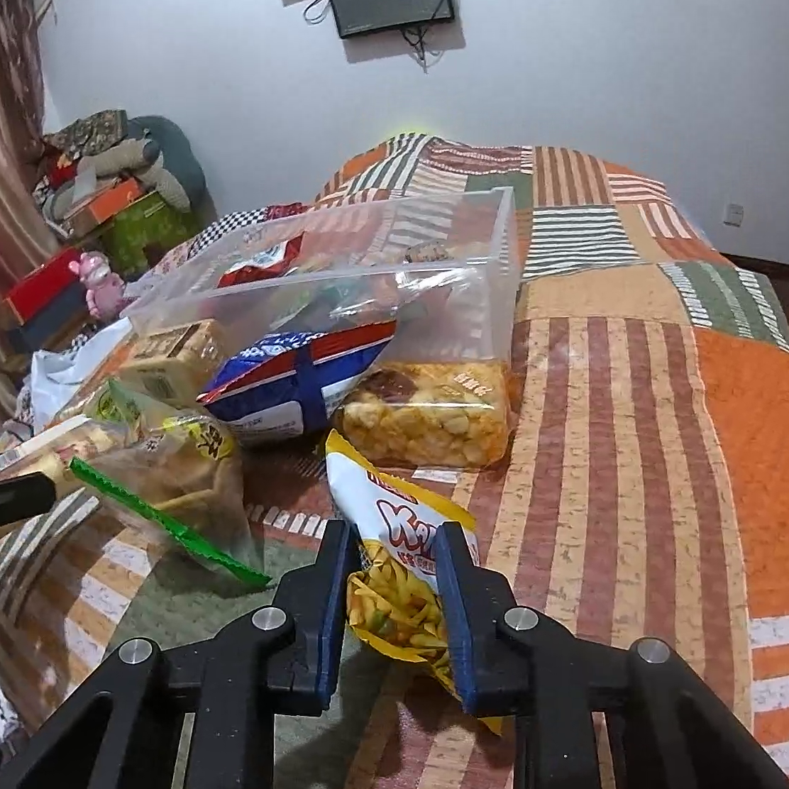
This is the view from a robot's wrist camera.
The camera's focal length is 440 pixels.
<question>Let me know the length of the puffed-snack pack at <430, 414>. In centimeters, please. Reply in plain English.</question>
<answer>The longest side of the puffed-snack pack at <430, 414> is approximately 7 cm.</answer>
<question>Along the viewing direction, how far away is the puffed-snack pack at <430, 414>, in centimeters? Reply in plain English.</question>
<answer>The z-distance from the camera to the puffed-snack pack at <430, 414> is 18 cm.</answer>
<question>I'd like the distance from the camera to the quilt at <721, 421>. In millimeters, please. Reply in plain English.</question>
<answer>The quilt at <721, 421> lies at roughly 174 mm from the camera.</answer>
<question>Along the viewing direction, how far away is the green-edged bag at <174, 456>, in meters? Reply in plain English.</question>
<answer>The green-edged bag at <174, 456> is at a depth of 0.15 m.</answer>
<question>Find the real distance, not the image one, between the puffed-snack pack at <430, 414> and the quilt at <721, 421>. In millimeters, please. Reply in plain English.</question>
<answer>The actual distance between the puffed-snack pack at <430, 414> and the quilt at <721, 421> is close to 150 mm.</answer>
